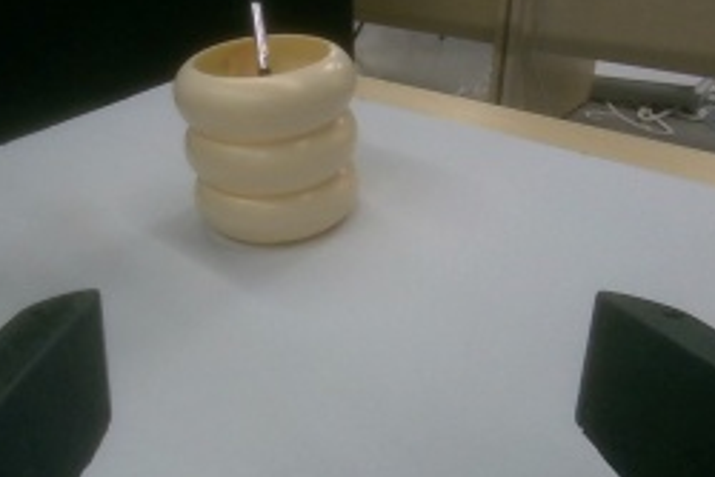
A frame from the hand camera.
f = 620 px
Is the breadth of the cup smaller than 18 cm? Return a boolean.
True
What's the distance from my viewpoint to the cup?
32.6 cm.
